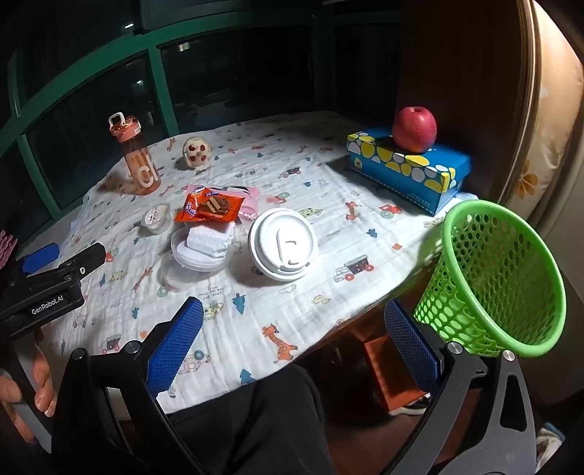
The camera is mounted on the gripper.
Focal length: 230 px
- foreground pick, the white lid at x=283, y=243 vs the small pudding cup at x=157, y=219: The white lid.
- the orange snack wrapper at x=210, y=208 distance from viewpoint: 309 mm.
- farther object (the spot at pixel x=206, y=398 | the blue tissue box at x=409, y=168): The blue tissue box at x=409, y=168.
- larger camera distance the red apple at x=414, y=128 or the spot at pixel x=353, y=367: The spot at pixel x=353, y=367.
